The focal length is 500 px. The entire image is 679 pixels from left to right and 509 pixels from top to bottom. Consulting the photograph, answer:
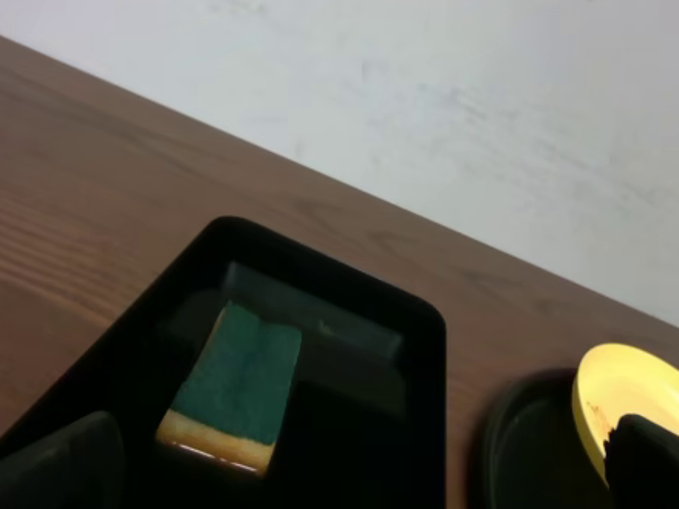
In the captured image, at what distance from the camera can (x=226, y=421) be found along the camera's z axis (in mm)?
251

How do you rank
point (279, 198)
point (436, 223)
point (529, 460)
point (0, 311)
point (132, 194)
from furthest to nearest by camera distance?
point (436, 223), point (279, 198), point (132, 194), point (529, 460), point (0, 311)

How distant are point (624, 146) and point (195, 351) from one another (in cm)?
50.1

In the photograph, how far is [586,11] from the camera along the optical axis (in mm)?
481

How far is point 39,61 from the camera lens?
554 mm

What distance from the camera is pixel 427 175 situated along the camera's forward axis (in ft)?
1.881

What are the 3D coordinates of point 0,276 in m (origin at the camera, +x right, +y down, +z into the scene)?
(-0.199, 0.013, 0.305)

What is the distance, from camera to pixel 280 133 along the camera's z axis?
56.1 cm

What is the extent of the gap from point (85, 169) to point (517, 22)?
0.422m

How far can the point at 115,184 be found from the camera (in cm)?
42.5

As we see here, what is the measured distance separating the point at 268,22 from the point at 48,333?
1.192 ft

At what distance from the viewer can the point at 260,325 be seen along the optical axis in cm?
31.5

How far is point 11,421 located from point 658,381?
0.482m

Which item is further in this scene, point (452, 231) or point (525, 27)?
point (452, 231)

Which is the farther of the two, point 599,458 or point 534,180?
point 534,180

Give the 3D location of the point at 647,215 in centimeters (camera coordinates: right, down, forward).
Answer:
(37.2, -4.7, 58.5)

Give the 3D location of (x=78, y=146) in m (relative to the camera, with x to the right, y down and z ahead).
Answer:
(-0.228, -0.094, 0.451)

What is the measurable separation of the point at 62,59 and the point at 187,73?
0.133m

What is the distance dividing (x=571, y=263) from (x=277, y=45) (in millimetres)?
435

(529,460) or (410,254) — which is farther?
(410,254)

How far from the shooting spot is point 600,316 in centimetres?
58.9

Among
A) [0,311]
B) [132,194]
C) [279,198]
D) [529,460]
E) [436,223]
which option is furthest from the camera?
[436,223]

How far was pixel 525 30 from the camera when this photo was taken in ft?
1.617
